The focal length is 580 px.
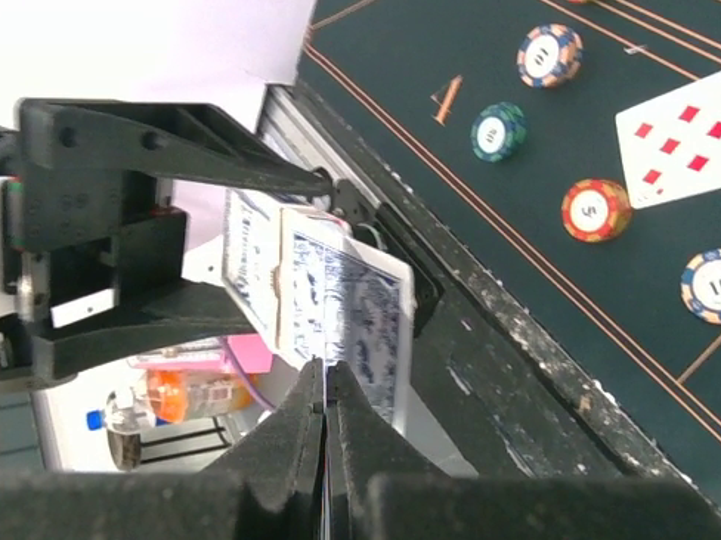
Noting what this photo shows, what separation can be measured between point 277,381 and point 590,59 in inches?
23.63

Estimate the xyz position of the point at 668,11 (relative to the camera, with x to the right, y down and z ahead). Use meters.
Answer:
(0.185, -0.156, 0.361)

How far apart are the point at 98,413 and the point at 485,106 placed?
71.1 centimetres

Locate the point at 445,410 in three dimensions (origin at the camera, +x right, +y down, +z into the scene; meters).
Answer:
(0.080, 0.134, 0.548)

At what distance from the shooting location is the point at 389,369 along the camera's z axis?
0.187 metres

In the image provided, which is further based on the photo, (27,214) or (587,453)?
(587,453)

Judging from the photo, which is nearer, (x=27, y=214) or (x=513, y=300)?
(x=27, y=214)

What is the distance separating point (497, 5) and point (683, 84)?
17.0 centimetres

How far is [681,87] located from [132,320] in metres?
0.339

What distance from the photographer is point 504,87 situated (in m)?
0.466

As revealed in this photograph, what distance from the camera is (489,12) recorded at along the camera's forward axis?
473 mm

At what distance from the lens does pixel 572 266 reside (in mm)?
426

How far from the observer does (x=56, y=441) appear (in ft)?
7.651

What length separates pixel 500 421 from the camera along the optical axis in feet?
1.631

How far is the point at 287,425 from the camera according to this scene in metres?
0.096

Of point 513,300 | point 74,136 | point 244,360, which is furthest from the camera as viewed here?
point 244,360

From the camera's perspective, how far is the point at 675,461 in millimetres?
372

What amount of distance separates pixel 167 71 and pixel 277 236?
0.546 m

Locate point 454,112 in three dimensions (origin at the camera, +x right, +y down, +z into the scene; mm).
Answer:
(81, -136, 513)

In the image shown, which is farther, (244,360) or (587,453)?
(244,360)

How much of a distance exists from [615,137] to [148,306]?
313 millimetres

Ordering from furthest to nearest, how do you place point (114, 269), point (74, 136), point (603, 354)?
point (603, 354) > point (114, 269) > point (74, 136)

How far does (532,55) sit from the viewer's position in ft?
1.369
